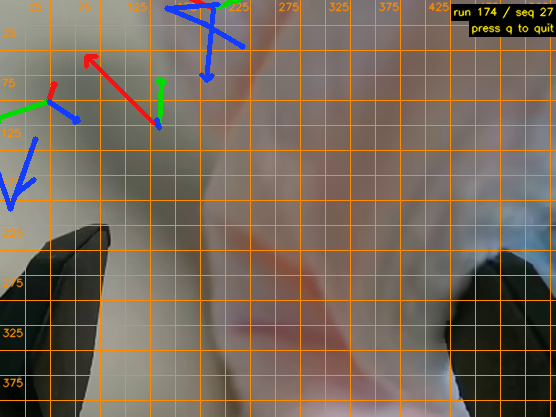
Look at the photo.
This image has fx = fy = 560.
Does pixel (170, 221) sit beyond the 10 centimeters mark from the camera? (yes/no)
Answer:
Yes
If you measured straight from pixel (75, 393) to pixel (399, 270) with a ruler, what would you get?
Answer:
The distance is about 6.6 centimeters.
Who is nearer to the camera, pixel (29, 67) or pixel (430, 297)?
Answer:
Pretty sure it's pixel (430, 297).
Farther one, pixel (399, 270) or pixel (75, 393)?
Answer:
Pixel (399, 270), I'd say.
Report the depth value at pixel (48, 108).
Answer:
I'd say 24.4 centimeters.
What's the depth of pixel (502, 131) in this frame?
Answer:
Around 10.5 centimeters.
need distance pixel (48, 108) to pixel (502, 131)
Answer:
~20.3 centimeters
